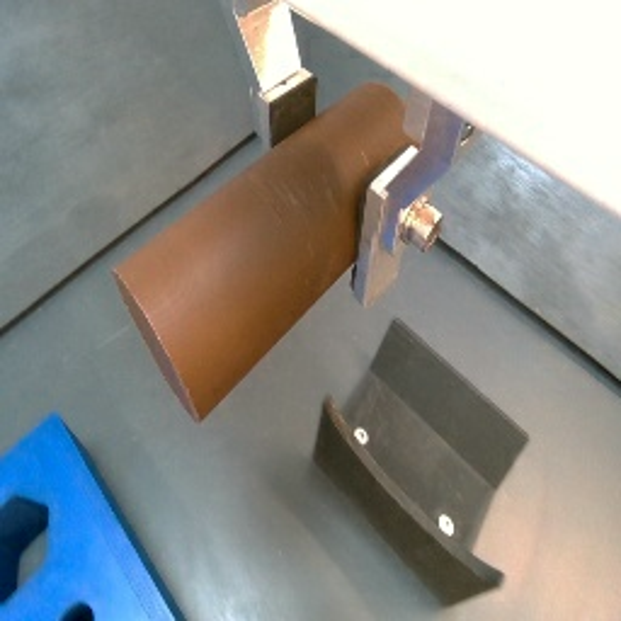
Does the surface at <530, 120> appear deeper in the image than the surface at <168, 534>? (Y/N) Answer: N
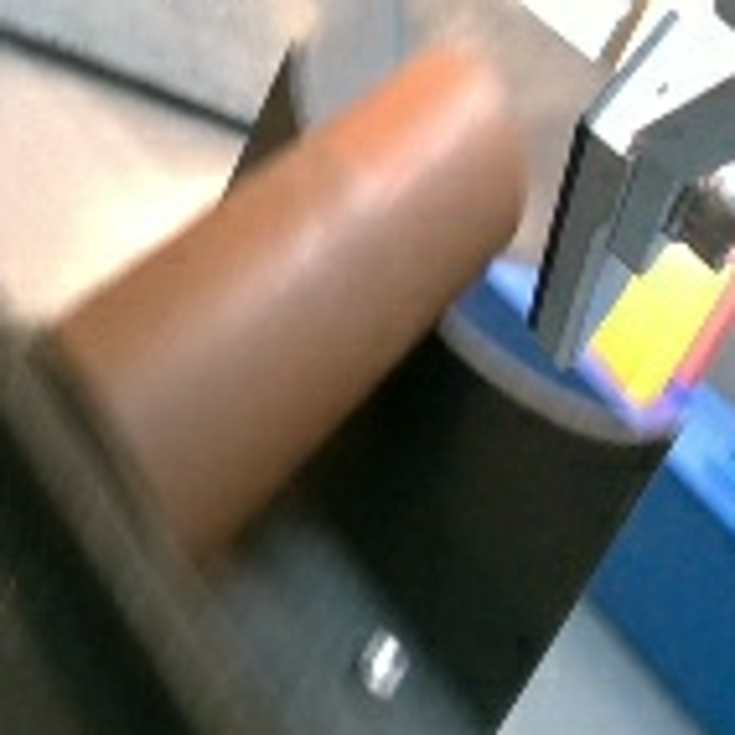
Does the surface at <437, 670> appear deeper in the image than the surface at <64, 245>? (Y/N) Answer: N
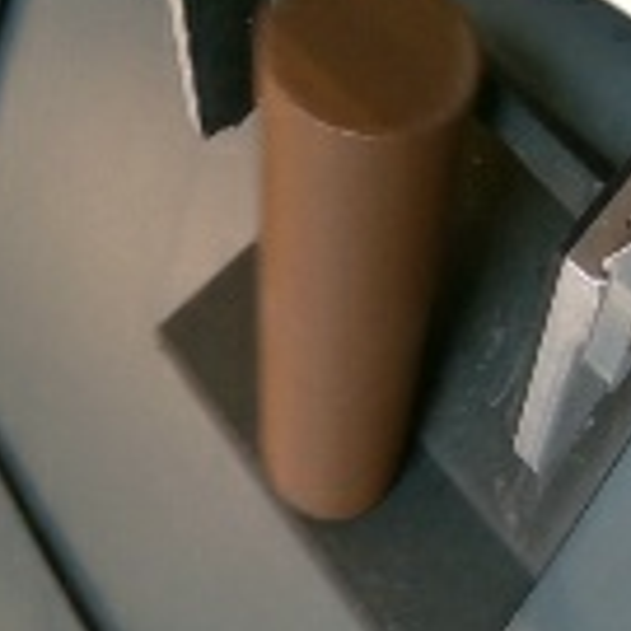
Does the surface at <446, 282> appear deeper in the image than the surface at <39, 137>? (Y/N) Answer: N
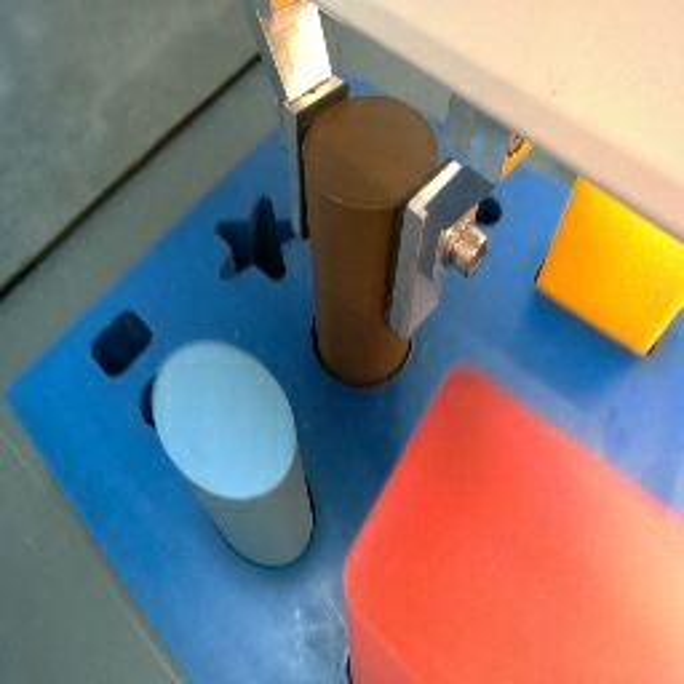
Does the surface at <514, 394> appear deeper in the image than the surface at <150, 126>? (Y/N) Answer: N
